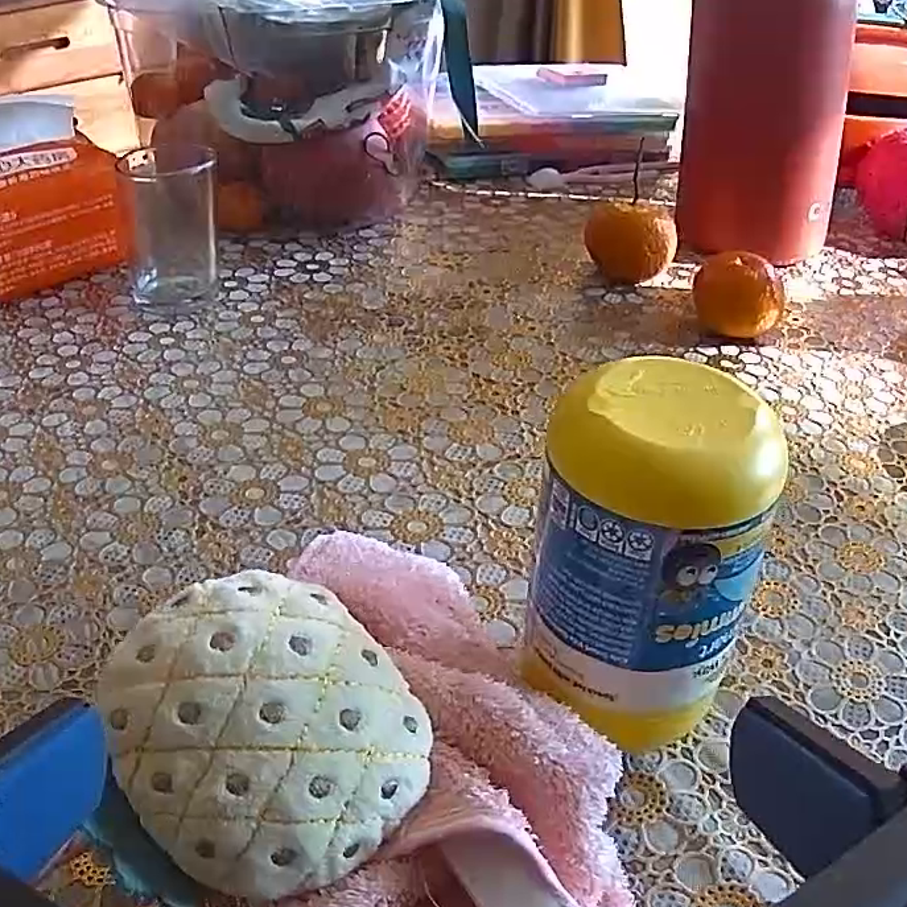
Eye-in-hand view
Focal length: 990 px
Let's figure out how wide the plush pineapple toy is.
Approx. 7.2 centimetres.
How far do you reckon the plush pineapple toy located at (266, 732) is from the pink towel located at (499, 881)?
Approx. 6.0 centimetres.
